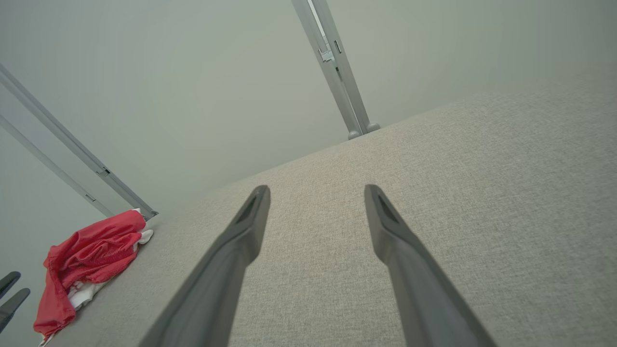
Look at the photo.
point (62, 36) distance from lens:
691 mm
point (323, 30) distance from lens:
628 mm
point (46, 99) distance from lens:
827 mm
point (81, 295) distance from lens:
416 mm
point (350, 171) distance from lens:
355 mm
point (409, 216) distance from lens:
246 mm
